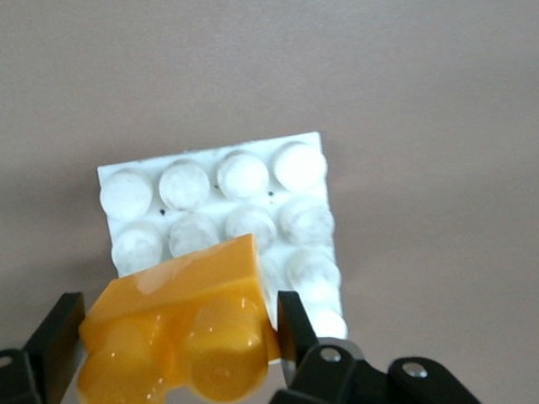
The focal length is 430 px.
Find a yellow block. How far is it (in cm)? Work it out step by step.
Location: (179, 330)
Edge pixels: (86, 354), (267, 312)
Size in the image = sqrt((267 - 86)**2 + (354 - 312)**2) = 186 px
Actual size ~ 5.8 cm
Distance = focal length * actual size / size in the image = 430 * 5.8 / 186 = 13.4 cm
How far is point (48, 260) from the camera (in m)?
0.25
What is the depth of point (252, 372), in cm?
12.5
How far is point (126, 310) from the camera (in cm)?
14.2
